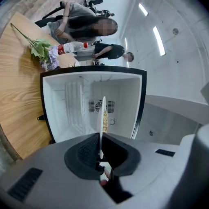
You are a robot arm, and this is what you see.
pixel <145, 133> vs pixel <73, 88> nearer: pixel <73, 88>
pixel <75, 102> or pixel <109, 139> in front: pixel <109, 139>
distance from camera to pixel <73, 87>: 0.362 meters
depth of pixel <54, 65>: 0.200 meters
pixel <152, 121> z distance from camera: 2.434 meters
estimated 3D distance, pixel <75, 102> to pixel <73, 87>: 0.099 meters
